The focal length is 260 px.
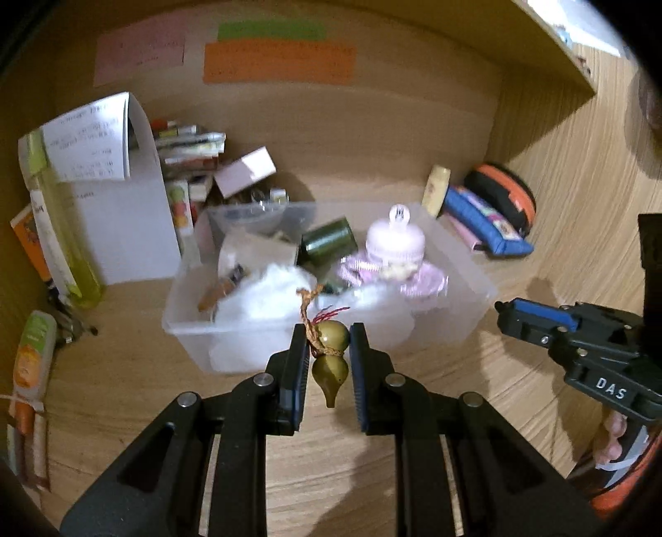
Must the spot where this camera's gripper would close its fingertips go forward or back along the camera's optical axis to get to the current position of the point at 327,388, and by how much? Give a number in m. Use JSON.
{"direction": "back", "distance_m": 0.023}

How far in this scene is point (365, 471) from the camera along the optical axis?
135 mm

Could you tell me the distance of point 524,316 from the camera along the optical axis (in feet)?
0.42

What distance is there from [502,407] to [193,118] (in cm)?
48.9

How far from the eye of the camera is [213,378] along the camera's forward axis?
0.591 feet

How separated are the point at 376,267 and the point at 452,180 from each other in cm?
33.8

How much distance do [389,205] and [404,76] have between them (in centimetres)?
22.6

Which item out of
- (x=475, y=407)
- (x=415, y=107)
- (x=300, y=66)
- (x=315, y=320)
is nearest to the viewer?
(x=475, y=407)

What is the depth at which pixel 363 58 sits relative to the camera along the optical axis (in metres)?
0.27

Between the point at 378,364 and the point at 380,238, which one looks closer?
the point at 378,364

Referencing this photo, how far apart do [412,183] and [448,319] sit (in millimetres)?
318

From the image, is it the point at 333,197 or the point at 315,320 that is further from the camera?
the point at 333,197

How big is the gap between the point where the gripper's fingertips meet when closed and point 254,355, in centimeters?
7.2

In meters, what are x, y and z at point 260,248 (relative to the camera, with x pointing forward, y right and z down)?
(0.221, -0.063, -0.017)

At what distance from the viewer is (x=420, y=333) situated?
199 mm

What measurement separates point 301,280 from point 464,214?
1.056ft

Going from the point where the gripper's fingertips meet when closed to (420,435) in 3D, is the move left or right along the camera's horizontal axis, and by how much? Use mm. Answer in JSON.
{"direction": "right", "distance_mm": 24}

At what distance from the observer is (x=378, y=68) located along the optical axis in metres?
0.29

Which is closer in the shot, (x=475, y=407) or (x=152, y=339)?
(x=475, y=407)

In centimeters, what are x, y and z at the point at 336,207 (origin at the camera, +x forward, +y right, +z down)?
(27.8, 0.6, -6.6)

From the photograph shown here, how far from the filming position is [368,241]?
0.25 metres

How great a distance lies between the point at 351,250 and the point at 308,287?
92mm

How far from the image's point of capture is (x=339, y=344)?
114 millimetres

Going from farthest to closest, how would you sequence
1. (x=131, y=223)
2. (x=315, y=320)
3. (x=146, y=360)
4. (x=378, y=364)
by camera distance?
(x=131, y=223)
(x=146, y=360)
(x=315, y=320)
(x=378, y=364)

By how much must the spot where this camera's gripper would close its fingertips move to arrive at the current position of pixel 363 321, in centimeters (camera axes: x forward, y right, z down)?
(3.3, 2.2, 0.1)

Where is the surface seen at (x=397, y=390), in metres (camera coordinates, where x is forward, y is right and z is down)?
(0.072, 0.021, 0.040)

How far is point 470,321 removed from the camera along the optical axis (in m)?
0.20
